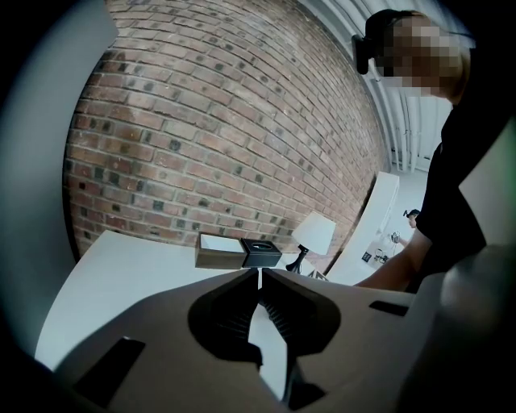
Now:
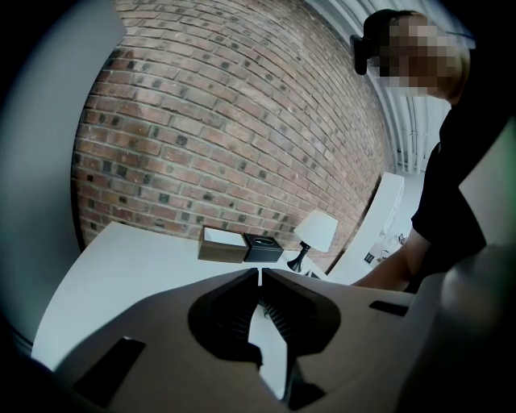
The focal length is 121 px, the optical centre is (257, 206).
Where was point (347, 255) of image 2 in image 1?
[345, 255]
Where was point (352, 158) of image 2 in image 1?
[348, 159]
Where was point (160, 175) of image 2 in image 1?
[153, 181]
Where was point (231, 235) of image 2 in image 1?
[229, 241]
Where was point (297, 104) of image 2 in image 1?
[293, 106]
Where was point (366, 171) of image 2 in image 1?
[361, 171]
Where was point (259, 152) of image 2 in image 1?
[255, 156]
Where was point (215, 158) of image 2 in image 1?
[210, 163]
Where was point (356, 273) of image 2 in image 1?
[355, 273]
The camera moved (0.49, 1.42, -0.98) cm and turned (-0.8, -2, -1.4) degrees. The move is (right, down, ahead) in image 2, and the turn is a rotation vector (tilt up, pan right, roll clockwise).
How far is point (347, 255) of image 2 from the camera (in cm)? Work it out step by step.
Same point in image 1: (345, 255)
Lens distortion: too large to triangulate
Estimated depth ≈ 123.4 cm
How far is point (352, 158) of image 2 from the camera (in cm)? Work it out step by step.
Same point in image 1: (348, 159)
Lens distortion: too large to triangulate
Estimated depth ≈ 80.1 cm
